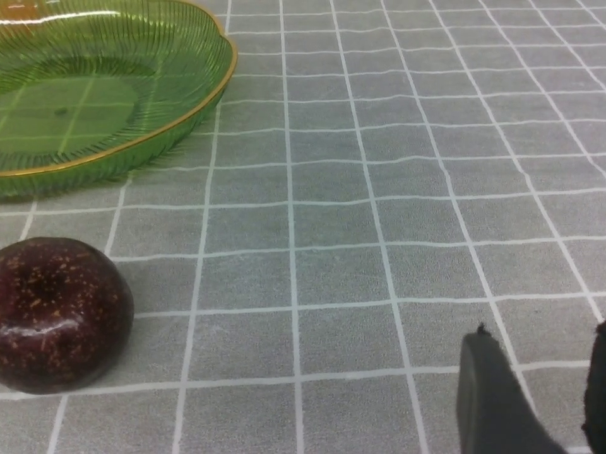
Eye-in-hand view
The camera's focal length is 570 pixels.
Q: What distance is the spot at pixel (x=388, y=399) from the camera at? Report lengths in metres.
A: 0.25 m
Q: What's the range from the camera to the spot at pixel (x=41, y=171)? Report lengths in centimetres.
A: 31 cm
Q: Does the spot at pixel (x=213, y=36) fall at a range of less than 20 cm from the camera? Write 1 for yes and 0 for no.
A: 0
